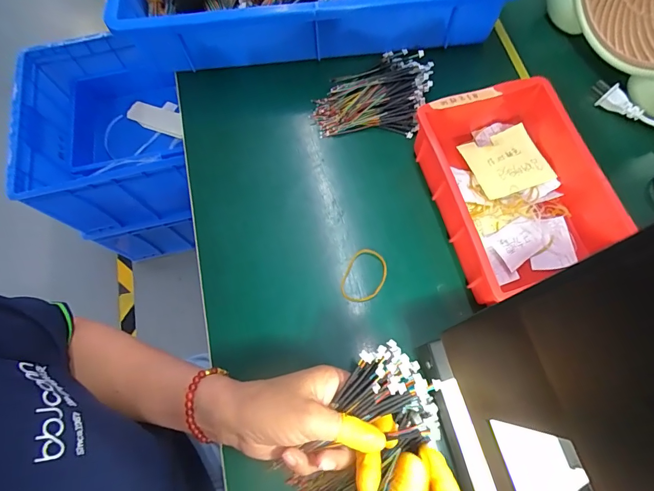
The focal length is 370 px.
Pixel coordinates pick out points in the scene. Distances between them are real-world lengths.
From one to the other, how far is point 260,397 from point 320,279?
131 mm

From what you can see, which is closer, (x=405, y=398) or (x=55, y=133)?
(x=405, y=398)

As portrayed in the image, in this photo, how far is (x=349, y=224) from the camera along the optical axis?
38.7 cm

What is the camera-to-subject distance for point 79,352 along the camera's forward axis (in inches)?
13.08

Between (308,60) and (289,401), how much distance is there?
397mm

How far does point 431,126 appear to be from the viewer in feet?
1.226

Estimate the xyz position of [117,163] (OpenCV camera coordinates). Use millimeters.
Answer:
(-439, -171, 783)

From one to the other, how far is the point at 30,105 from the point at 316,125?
2.683 ft

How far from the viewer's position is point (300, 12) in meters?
0.389

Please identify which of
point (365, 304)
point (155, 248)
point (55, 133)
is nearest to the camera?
point (365, 304)

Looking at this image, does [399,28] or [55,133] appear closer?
[399,28]

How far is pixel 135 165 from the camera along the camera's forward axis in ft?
2.538

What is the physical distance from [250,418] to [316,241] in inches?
7.10

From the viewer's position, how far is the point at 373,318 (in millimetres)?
352

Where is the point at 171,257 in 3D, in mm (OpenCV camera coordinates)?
(-478, 37, 1152)

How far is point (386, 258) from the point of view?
0.370 meters

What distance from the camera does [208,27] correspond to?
389mm

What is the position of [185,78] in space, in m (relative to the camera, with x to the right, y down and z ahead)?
(-0.170, -0.201, 0.451)

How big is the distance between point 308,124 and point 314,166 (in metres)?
0.054

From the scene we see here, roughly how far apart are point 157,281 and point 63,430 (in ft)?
3.245

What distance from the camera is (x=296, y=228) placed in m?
0.385

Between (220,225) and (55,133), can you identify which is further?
(55,133)

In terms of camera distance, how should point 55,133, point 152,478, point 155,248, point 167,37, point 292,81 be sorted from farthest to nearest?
point 155,248 > point 55,133 > point 292,81 > point 167,37 > point 152,478
